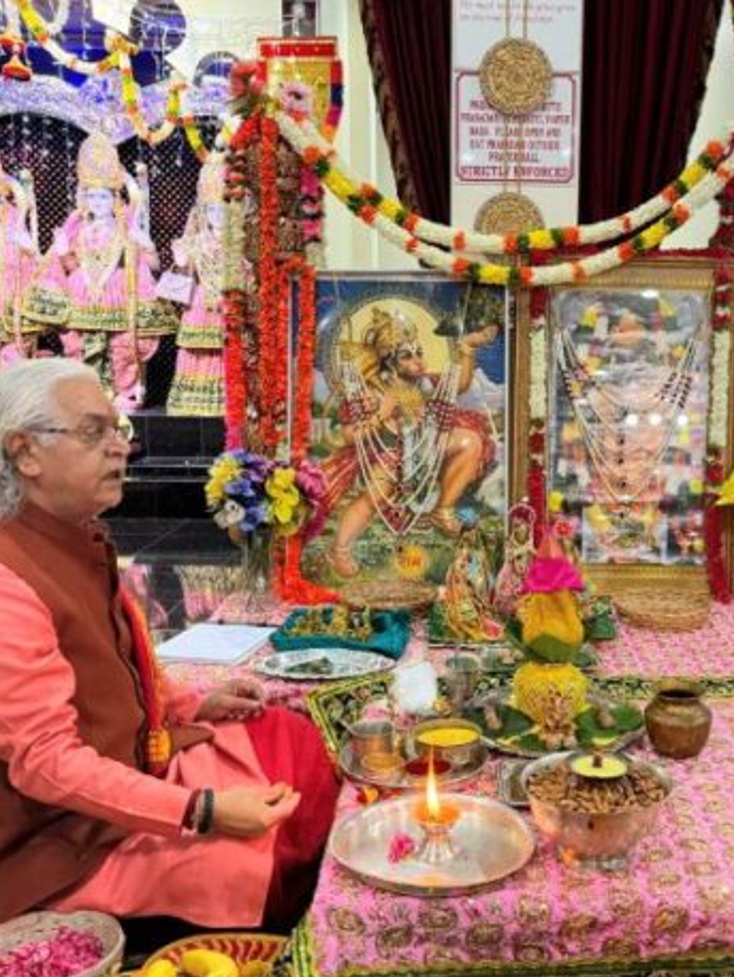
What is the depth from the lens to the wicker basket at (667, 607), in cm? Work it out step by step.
Edge pixels: (613, 602), (710, 610)
True size across the line of sight ≈ 31.8 cm
Size in the image = sqrt((710 - 613)^2 + (610 - 602)^2) = 97 px
Focal length ≈ 1150 px
Depth = focal length * true size / size in the image = 1150 * 31.8 / 97 = 377.0 cm
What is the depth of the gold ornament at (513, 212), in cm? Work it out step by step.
Edge pixels: (473, 220), (544, 220)
True size across the line of sight ≈ 28.2 cm
Size in the image = 544 - 473 = 71 px
Depth = focal length * true size / size in the image = 1150 * 28.2 / 71 = 456.8 cm
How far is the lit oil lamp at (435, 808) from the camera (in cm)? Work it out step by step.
Edge pixels: (435, 773), (420, 856)
True size across the line of sight ≈ 16.0 cm
Size in the image = sqrt((435 - 420)^2 + (856 - 773)^2) = 84 px
Depth = focal length * true size / size in the image = 1150 * 16.0 / 84 = 219.0 cm
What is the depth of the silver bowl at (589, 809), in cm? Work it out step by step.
Edge pixels: (525, 790), (672, 790)
True size across the line of sight ≈ 27.0 cm
Size in the image = 672 - 525 = 147 px
Depth = focal length * true size / size in the image = 1150 * 27.0 / 147 = 211.2 cm
